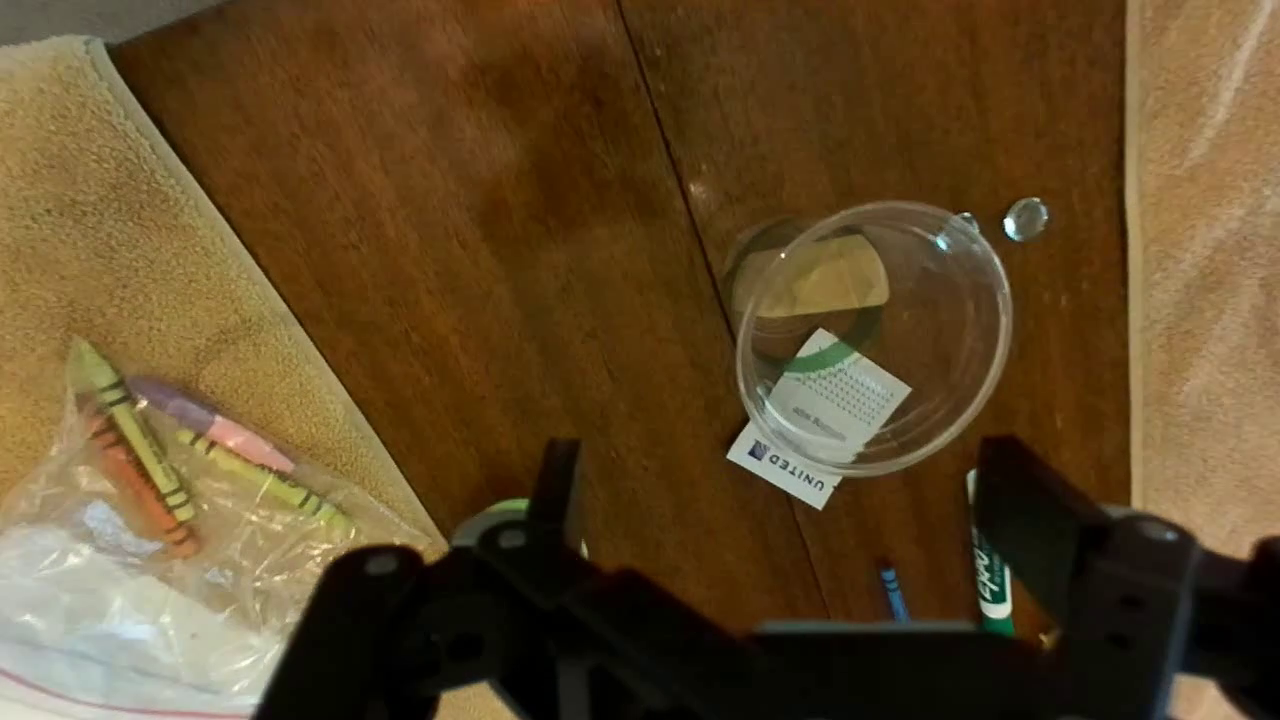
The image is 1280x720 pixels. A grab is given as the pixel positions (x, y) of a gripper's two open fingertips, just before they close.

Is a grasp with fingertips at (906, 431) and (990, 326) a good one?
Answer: No

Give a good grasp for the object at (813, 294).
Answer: [[921, 323], [1003, 229]]

